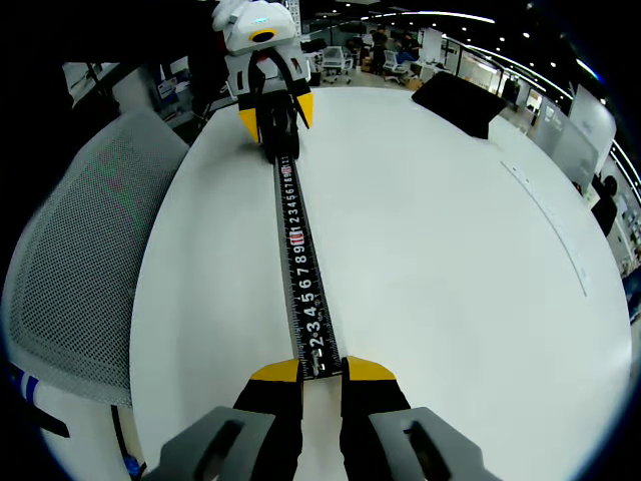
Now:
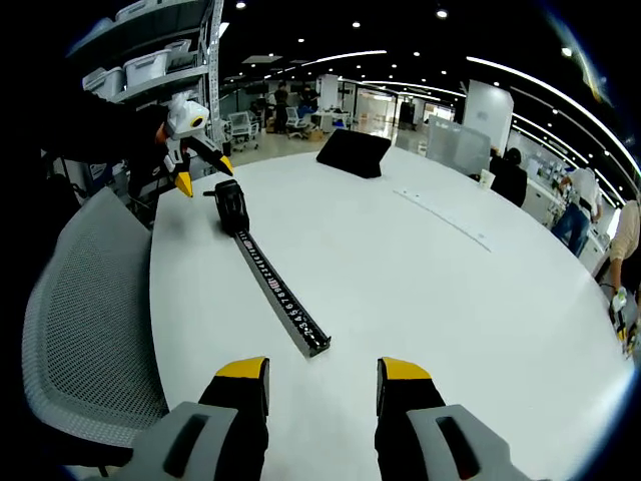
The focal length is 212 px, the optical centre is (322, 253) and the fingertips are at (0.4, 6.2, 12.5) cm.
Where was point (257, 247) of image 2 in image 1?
[297, 177]
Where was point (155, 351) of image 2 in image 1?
[135, 298]
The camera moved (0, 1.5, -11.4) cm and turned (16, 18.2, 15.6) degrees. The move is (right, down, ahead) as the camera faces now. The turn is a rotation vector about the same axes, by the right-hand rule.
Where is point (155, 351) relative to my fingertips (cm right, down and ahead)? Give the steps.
In image 1: (135, 298)
Lens distortion: too large to triangulate
Depth ≈ 17.3 cm
Right of the camera ≈ -19.8 cm
Down from the camera ≈ 11.5 cm
Offset = (right, down, depth) − fingertips = (-19.8, 11.5, 17.3) − (0.4, 6.2, 12.5) = (-20.2, 5.3, 4.8) cm
Between the fingers? no
